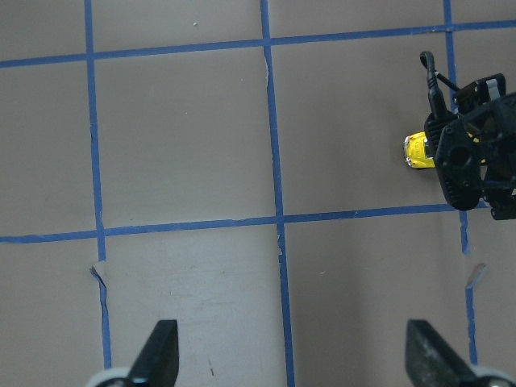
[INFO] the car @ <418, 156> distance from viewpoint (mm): 474
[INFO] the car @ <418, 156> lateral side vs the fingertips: right
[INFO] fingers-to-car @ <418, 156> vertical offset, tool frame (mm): up by 72
